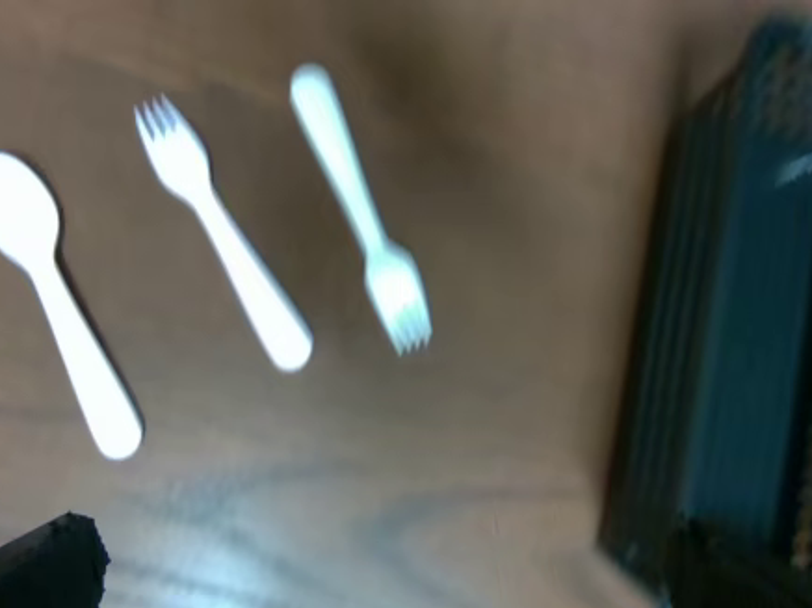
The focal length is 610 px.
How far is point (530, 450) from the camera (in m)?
0.333
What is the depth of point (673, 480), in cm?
26.6
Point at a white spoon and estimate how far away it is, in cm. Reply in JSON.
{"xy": [21, 211], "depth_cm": 30.6}
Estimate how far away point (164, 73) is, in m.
0.323
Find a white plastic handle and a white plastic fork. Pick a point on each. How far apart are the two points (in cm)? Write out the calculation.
White plastic handle: at (313, 93), depth ≈ 33.1 cm
White plastic fork: at (392, 272), depth ≈ 32.3 cm
Difference across the image ≈ 10.9 cm
Depth difference = 33.1 − 32.3 = 0.8 cm
Distance = √(difference across the image² + depth difference²) = √(10.9² + 0.8²) = 10.9 cm
